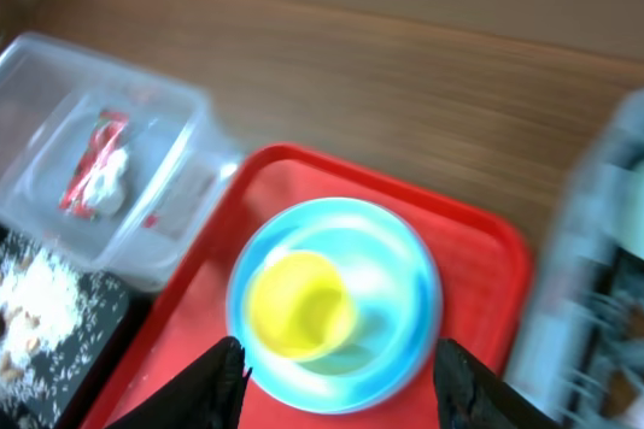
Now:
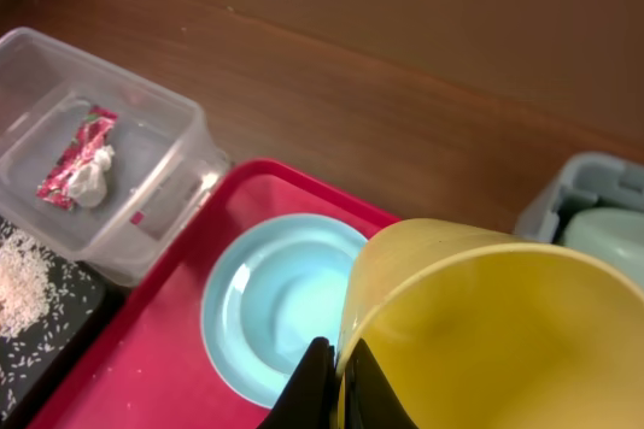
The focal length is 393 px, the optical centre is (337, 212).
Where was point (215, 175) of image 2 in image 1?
[230, 166]
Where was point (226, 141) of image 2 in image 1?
[239, 130]
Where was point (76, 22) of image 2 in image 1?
[82, 28]
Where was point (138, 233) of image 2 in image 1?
[154, 235]
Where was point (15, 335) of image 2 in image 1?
[53, 349]
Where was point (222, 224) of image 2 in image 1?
[241, 218]
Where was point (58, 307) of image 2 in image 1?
[90, 318]
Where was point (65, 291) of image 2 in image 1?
[95, 301]
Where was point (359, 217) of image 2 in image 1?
[388, 195]
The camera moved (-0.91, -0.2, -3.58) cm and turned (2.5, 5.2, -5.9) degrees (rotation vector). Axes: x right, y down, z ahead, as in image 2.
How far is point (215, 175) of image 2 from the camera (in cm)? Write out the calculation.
Same point in image 1: (230, 166)
Lens distortion: small
With the camera's turn undone = (230, 166) rotated by (-2.5, -5.2, 5.9) degrees = (196, 169)
Parallax in x = 196 − 215 = -19 px
Pixels from centre = 196 − 337 = -141 px
Depth = (focal length × move right − pixels from centre × move ahead) ÷ parallax = (393 × (-0.91) − (-141) × (-3.58)) ÷ (-19) = (-357.63 − 504.78) ÷ (-19) = -862.41 ÷ (-19) = 45.4 cm
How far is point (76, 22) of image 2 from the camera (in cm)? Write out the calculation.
Same point in image 1: (82, 28)
Lens distortion: small
With the camera's turn undone = (82, 28) rotated by (-2.5, -5.2, 5.9) degrees = (55, 10)
Parallax in x = 55 − 76 = -21 px
Pixels from centre = 55 − 337 = -282 px
Depth = (focal length × move right − pixels from centre × move ahead) ÷ parallax = (393 × (-0.91) − (-282) × (-3.58)) ÷ (-21) = (-357.63 − 1009.56) ÷ (-21) = -1367.19 ÷ (-21) = 65.1 cm
